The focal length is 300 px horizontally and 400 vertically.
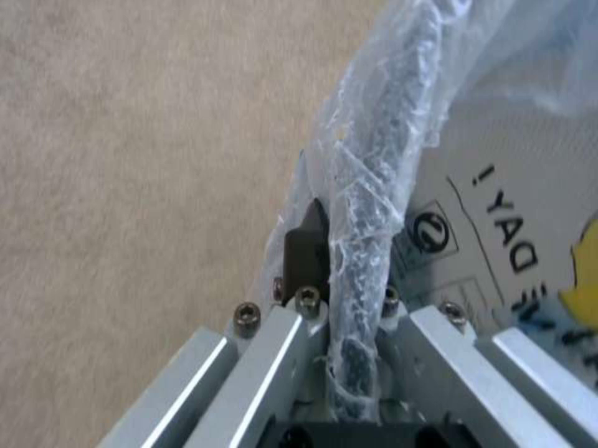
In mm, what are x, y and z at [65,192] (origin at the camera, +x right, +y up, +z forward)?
(-324, 34, 418)

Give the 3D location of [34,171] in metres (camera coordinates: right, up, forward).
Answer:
(-0.364, 0.055, 0.415)

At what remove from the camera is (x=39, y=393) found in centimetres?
36.7

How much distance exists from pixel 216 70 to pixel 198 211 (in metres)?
0.189

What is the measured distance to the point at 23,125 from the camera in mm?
423

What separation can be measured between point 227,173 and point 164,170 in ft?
0.304

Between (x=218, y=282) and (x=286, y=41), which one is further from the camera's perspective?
(x=286, y=41)

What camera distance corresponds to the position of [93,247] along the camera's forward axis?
413 millimetres

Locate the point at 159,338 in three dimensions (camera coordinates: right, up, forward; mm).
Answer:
(-188, -115, 409)

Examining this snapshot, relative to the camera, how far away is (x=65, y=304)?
0.391 m

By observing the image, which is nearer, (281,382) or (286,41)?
(281,382)

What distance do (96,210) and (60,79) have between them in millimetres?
165

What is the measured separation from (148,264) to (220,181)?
138mm

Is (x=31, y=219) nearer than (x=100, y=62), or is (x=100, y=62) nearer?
(x=31, y=219)

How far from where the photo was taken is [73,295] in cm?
39.6

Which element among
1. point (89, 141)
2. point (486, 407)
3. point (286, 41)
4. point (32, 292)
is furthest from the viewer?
point (286, 41)

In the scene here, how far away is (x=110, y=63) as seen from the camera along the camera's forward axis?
1.540 feet

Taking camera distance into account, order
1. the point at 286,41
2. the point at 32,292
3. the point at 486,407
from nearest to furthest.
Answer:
the point at 486,407 < the point at 32,292 < the point at 286,41

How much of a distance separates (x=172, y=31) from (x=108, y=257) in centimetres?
29.6

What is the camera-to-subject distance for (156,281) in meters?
0.422

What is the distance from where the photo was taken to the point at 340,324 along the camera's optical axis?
0.336 feet

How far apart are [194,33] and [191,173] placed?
0.192 m

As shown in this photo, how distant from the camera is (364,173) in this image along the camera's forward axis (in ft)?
0.352
